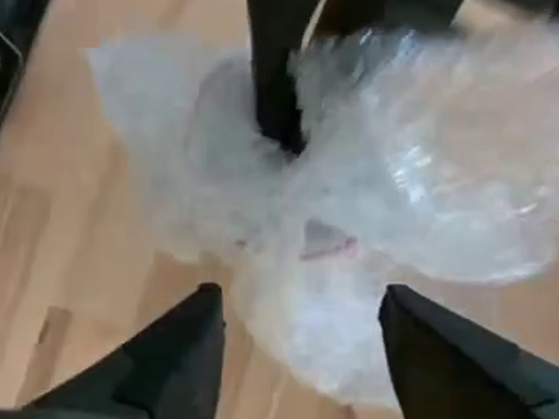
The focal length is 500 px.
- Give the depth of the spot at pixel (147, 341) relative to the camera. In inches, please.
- about 2.9 in
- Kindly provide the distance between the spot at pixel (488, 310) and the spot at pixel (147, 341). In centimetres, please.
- about 27.1 cm
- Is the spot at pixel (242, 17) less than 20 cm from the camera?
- no
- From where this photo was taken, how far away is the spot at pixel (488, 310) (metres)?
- about 0.299 m
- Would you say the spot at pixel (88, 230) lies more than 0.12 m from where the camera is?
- yes
